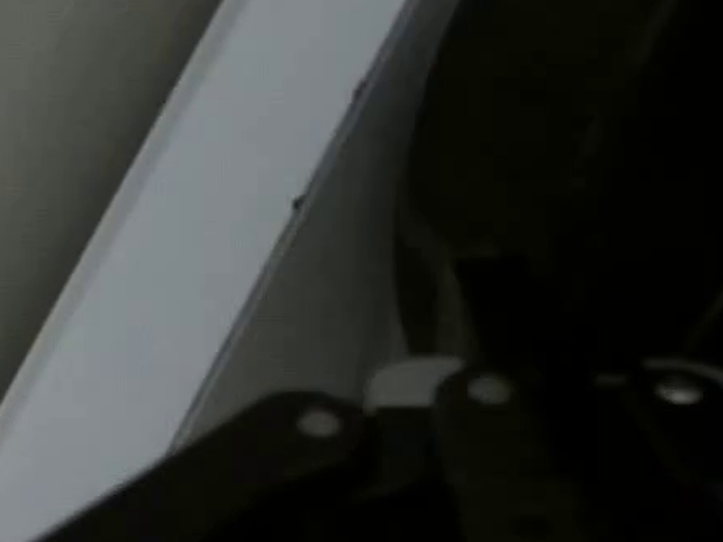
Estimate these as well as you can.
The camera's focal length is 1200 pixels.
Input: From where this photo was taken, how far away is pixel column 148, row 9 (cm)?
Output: ~23 cm
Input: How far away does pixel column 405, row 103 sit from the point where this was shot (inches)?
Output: ~9 in
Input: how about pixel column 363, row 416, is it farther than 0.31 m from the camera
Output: no
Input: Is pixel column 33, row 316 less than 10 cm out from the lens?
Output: no
